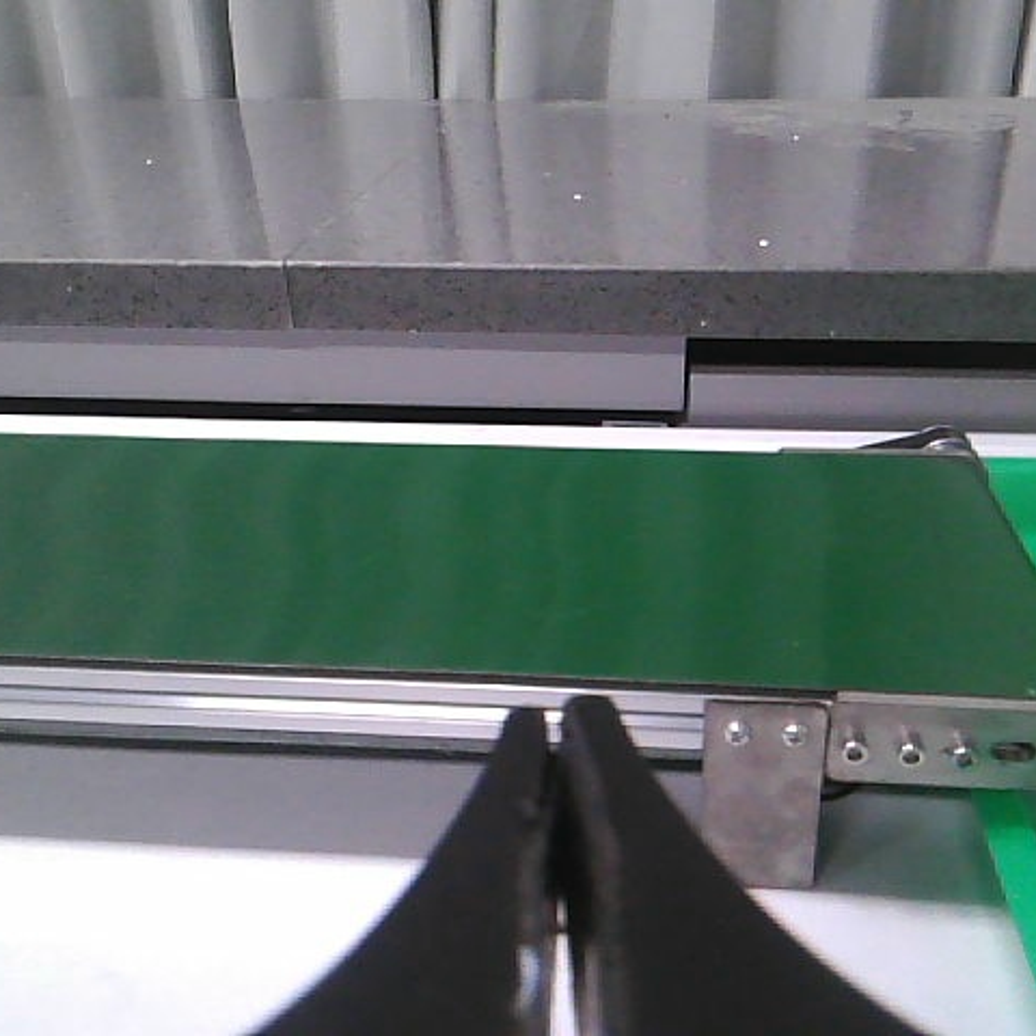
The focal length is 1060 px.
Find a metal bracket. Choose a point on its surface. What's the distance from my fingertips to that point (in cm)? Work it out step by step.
Where the fingertips would meet: at (577, 784), depth ≈ 11.7 cm
Metal bracket: at (760, 750), depth ≈ 29.8 cm
Ahead = object depth - fingertip depth = 29.8 - 11.7 = 18.1 cm
Right of the fingertips ≈ 5.6 cm
Down from the fingertips ≈ 4.0 cm
Distance = sqrt(ahead^2 + right^2 + down^2) = sqrt(18.1^2 + 5.6^2 + 4.0^2) = 19.4 cm
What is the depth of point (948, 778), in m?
0.29
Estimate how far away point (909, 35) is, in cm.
109.4
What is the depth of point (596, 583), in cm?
34.2
